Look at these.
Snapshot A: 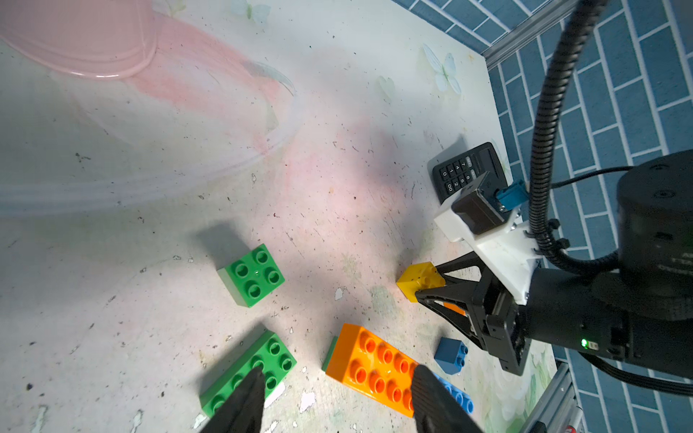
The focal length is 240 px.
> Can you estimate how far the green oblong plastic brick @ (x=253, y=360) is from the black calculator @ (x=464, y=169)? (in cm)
39.4 cm
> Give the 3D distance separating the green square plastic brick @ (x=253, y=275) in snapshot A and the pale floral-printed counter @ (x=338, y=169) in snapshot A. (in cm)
15.7 cm
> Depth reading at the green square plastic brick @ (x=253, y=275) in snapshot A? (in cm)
17.2 cm
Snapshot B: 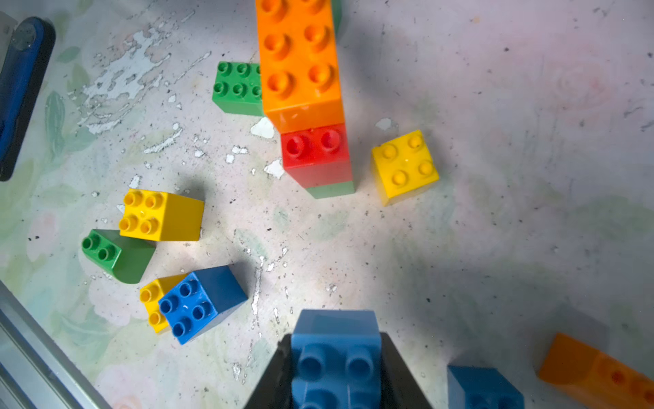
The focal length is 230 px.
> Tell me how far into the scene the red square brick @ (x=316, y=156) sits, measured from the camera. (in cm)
10.7 cm
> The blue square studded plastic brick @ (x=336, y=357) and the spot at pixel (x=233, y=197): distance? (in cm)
15.4 cm
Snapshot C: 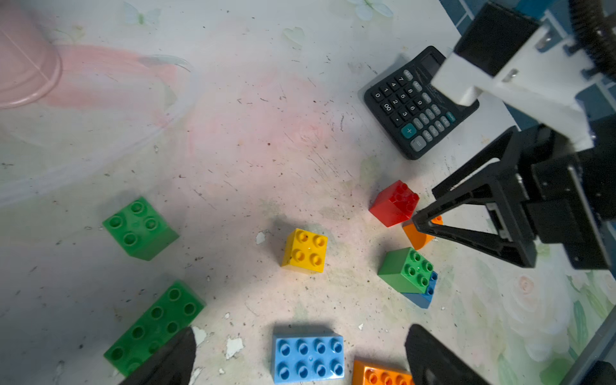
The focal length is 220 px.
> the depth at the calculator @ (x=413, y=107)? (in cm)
31.2 cm
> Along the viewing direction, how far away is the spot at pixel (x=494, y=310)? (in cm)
27.9 cm
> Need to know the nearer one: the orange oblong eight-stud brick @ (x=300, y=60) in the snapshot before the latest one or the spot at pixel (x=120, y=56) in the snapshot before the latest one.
the orange oblong eight-stud brick @ (x=300, y=60) in the snapshot before the latest one
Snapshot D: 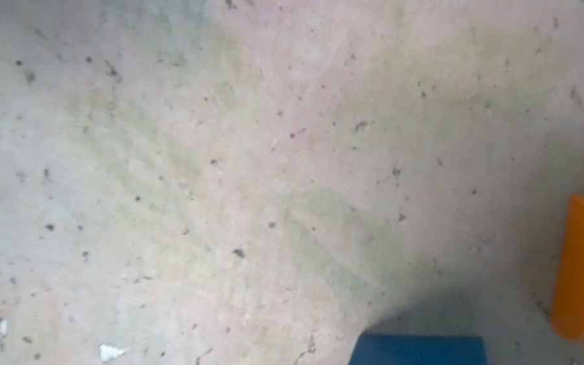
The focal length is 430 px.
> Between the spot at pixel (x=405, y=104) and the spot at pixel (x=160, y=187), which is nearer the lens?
the spot at pixel (x=405, y=104)
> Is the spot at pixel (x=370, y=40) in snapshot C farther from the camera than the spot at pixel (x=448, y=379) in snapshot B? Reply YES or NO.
YES
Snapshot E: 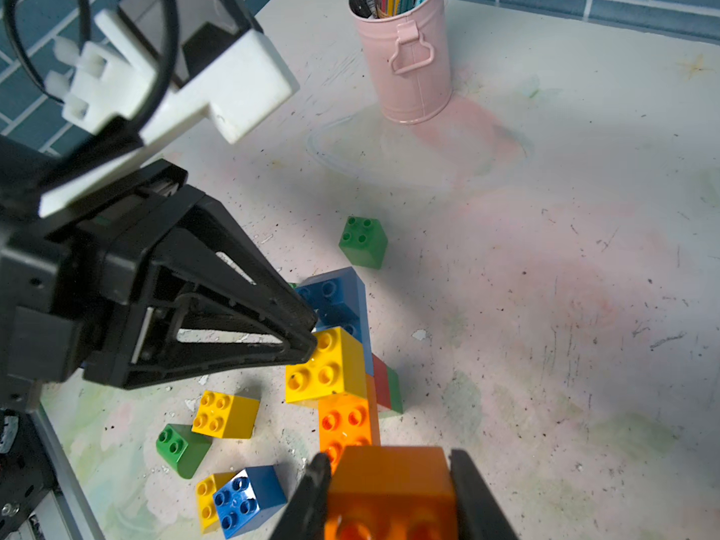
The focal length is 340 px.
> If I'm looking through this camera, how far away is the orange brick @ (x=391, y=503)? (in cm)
7.3 cm
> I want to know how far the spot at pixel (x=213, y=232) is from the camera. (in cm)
16.3 cm
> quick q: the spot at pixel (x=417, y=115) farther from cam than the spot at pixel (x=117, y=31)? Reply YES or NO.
YES
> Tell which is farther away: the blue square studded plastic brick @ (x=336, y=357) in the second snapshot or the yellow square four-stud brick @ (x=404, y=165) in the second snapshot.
the yellow square four-stud brick
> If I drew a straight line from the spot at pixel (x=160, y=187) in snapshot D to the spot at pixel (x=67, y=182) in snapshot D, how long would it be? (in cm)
2.5 cm
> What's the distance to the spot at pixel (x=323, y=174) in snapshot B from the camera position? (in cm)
12.4 cm
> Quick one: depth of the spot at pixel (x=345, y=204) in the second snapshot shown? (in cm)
18.2 cm
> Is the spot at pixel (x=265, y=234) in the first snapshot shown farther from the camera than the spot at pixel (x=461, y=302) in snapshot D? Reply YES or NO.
YES
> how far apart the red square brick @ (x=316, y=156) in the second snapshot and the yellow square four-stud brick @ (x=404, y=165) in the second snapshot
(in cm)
6.2 cm
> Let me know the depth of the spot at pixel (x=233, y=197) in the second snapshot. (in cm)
19.4 cm
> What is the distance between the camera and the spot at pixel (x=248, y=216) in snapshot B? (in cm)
19.1 cm
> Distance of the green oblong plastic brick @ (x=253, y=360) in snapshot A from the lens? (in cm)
18.1 cm
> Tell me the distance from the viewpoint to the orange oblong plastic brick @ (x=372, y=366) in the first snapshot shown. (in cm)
14.4 cm
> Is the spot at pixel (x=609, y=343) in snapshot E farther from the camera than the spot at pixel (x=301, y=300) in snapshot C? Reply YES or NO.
YES
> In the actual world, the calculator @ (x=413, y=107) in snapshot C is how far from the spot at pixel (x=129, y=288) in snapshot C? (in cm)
39.0 cm
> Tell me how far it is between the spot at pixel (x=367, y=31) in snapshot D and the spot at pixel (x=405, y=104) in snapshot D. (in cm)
1.8 cm
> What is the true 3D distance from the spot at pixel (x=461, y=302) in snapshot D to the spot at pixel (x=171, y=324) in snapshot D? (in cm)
7.6 cm
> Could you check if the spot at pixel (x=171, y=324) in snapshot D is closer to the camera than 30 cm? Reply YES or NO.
YES
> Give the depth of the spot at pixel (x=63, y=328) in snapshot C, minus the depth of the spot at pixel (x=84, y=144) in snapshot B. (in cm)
-5.5 cm
